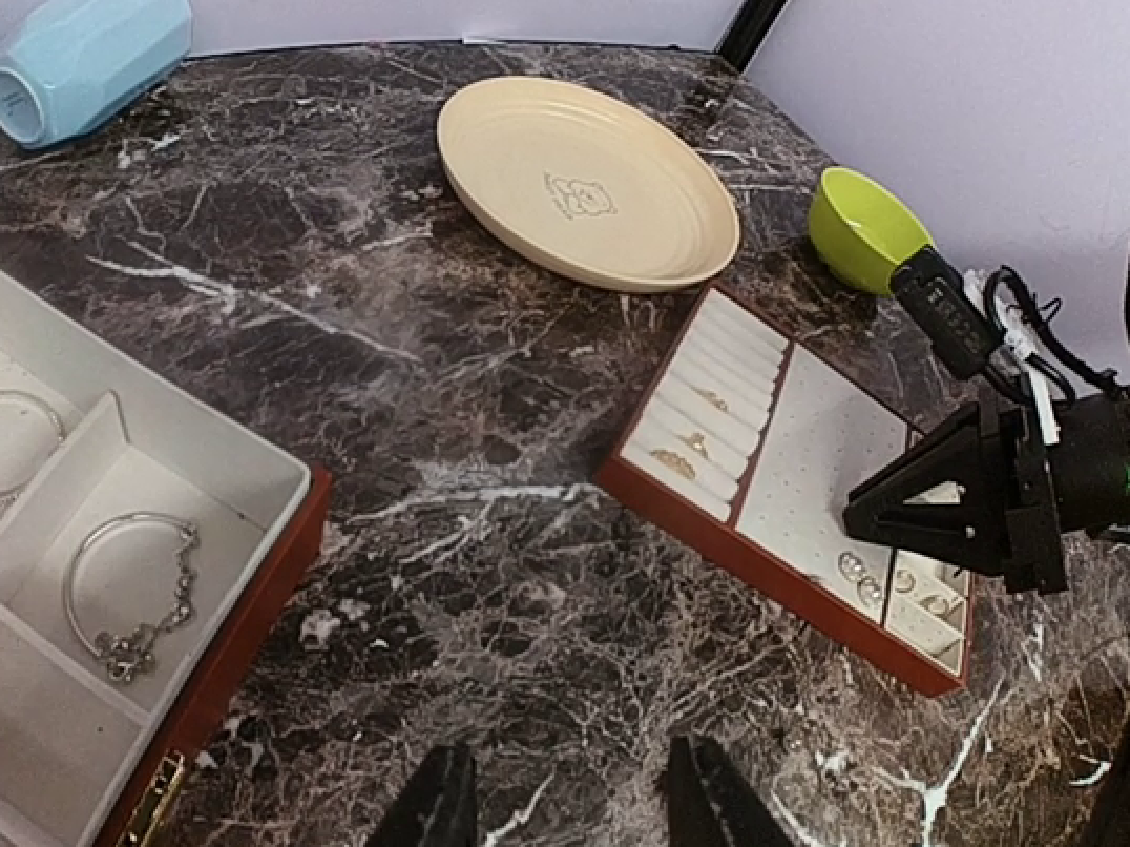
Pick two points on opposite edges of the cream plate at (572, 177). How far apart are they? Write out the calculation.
Real size ≈ 19.6 cm
Edge pixels: (440, 121), (733, 251)
Size in pixels = √((733 - 440)² + (251 - 121)²) = 321 px
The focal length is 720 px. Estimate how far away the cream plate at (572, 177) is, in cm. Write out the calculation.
Depth = focal length × real size / size in pixels = 720 × 19.6 / 321 = 44.0 cm
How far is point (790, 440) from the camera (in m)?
0.349
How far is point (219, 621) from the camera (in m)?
0.170
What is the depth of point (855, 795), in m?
0.265
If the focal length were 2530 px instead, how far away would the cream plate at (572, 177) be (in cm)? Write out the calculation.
Depth = focal length × real size / size in pixels = 2530 × 19.6 / 321 = 154.5 cm
